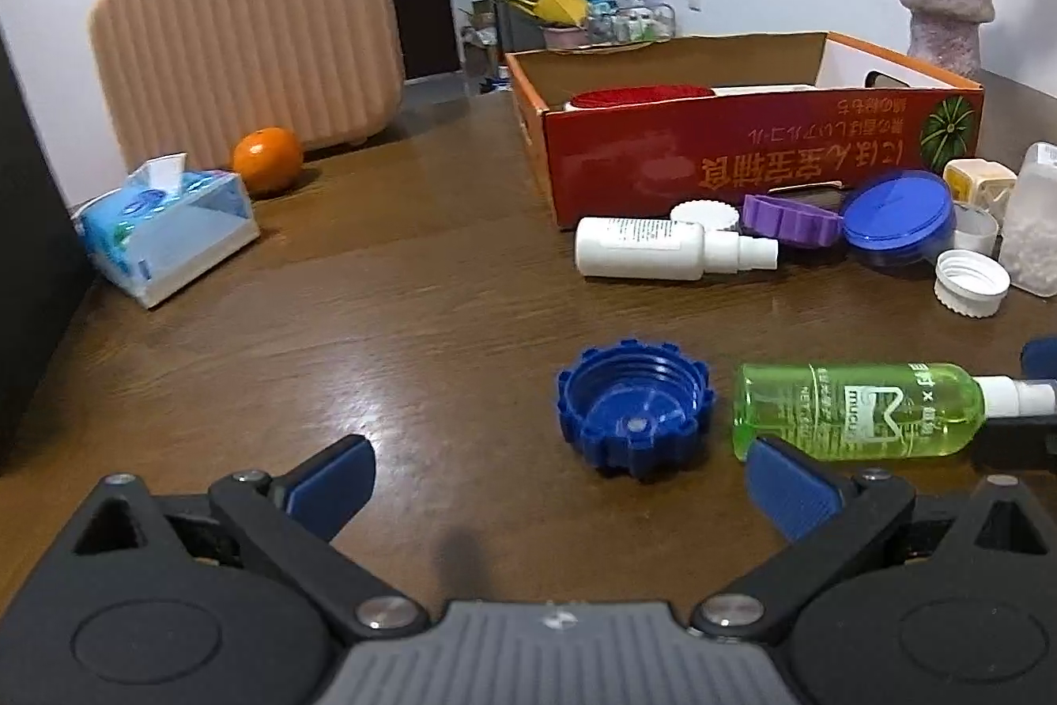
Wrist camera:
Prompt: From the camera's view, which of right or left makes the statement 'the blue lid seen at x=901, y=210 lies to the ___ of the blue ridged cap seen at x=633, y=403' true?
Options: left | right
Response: right

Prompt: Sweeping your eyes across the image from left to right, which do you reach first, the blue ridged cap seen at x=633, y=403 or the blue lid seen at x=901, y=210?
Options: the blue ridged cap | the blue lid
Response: the blue ridged cap

